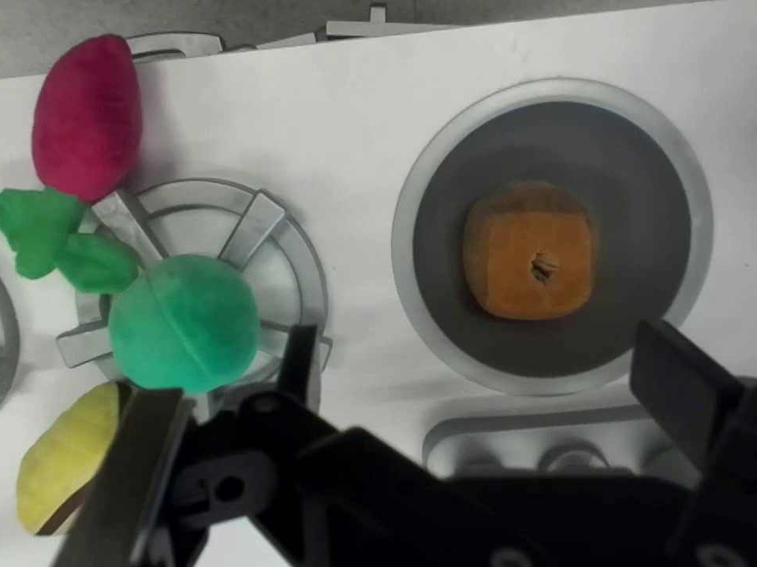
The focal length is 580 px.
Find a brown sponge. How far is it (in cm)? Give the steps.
Position in the image: (531, 239)
Edges: (530, 182), (530, 319)
Size in the image = 319 - 182 = 137 px
Physical size: about 7.3 cm
Depth = focal length * physical size / size in the image = 580 * 7.3 / 137 = 30.9 cm
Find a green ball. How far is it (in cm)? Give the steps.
Position in the image: (184, 320)
Edges: (109, 324), (259, 324)
Size in the image = 259 - 109 = 150 px
Physical size: about 6.3 cm
Depth = focal length * physical size / size in the image = 580 * 6.3 / 150 = 24.4 cm
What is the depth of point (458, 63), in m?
0.298
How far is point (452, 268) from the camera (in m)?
0.318
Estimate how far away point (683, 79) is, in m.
0.295
